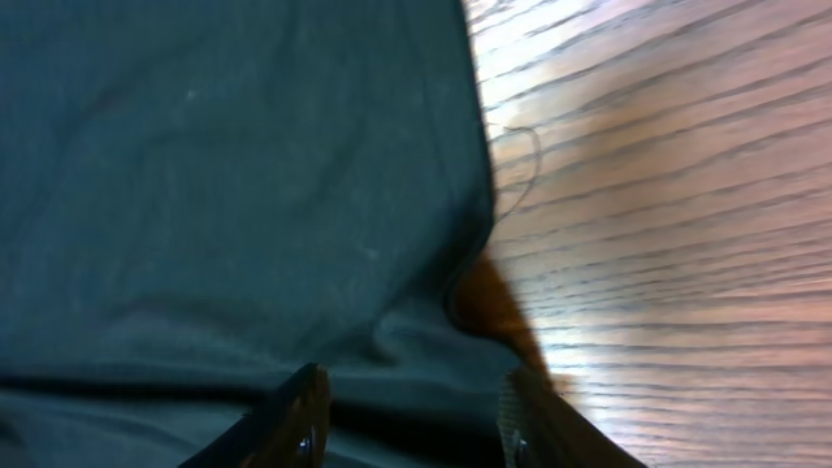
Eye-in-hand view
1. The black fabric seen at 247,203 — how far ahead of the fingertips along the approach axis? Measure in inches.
4.6 inches.
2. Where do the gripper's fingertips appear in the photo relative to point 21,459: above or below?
Above.
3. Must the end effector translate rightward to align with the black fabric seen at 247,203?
No.
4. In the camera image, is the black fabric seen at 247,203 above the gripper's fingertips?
Yes.
